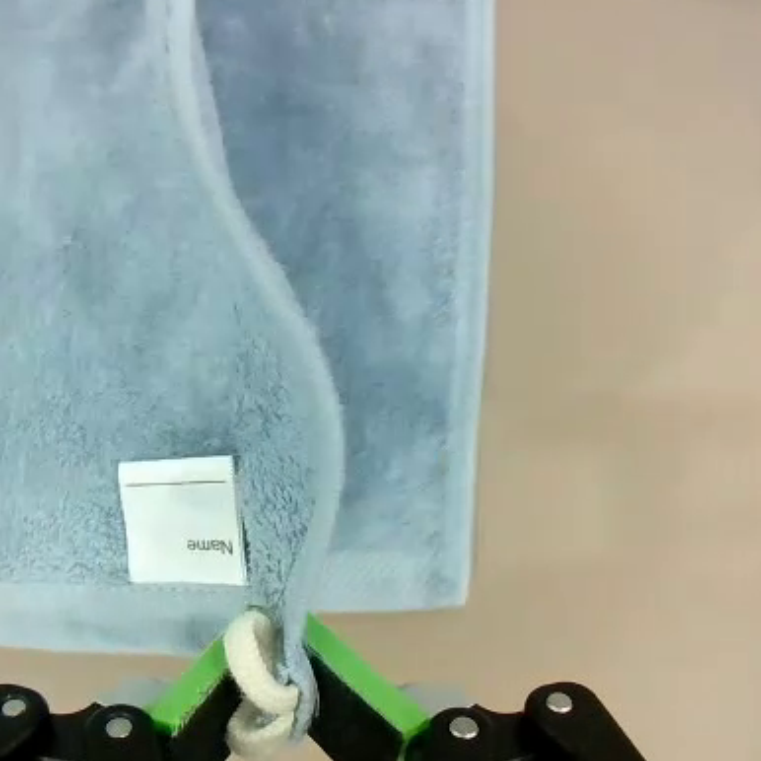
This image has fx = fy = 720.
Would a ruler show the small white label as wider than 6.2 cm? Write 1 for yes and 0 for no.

0

